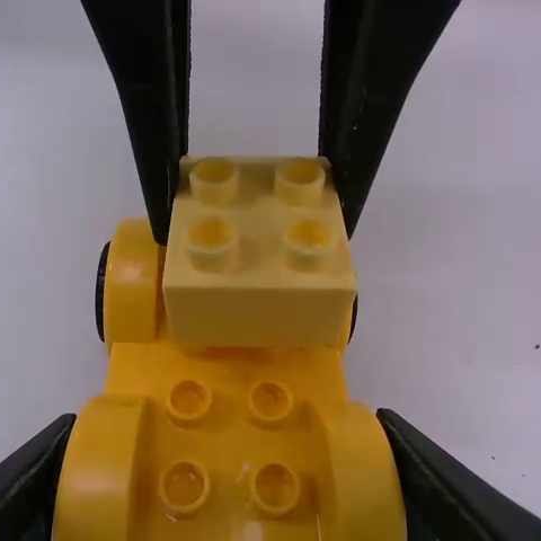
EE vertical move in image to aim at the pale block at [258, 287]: up
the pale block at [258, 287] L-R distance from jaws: right: 0.5 cm
